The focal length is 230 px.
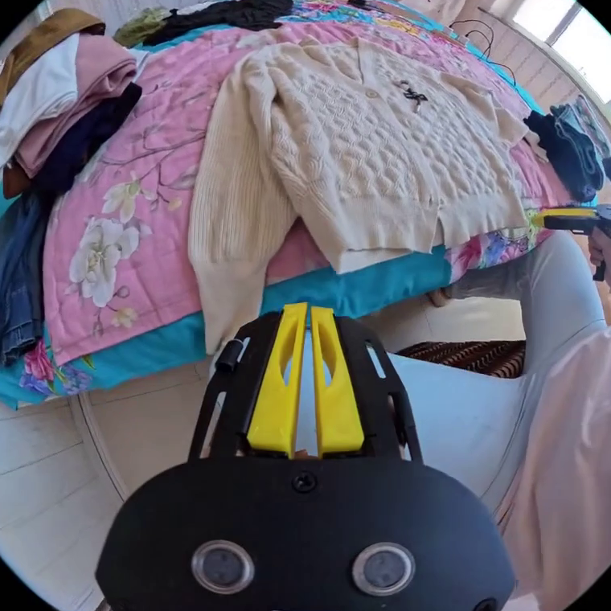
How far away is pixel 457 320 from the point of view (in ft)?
3.139

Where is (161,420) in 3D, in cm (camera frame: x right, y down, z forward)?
(-62.0, 49.2, 78.9)

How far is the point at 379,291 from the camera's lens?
33.8 cm

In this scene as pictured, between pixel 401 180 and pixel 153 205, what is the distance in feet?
1.140

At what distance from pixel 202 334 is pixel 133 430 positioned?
0.958 m

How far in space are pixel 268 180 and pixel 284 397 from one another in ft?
0.904

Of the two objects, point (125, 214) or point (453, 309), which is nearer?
point (125, 214)

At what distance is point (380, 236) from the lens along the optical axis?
281mm

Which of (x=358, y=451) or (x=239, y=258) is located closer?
(x=358, y=451)

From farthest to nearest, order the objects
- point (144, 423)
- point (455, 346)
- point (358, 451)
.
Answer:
1. point (144, 423)
2. point (455, 346)
3. point (358, 451)

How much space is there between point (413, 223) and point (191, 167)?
0.327 meters

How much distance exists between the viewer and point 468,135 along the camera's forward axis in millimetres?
310

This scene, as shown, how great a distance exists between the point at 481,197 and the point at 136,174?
1.844 ft

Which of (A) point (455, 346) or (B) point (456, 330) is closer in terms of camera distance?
(A) point (455, 346)

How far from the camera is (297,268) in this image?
27.9 centimetres

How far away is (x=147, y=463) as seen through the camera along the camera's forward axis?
74.5 cm

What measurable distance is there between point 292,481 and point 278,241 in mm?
251

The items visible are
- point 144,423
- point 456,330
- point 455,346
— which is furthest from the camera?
point 456,330

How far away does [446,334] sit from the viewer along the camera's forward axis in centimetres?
94.2

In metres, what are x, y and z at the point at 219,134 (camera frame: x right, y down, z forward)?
(-0.132, -0.257, 0.272)

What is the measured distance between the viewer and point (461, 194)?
0.936 ft

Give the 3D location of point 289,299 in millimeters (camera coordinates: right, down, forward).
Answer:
(-20, -8, 296)

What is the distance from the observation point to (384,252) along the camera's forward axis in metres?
0.293
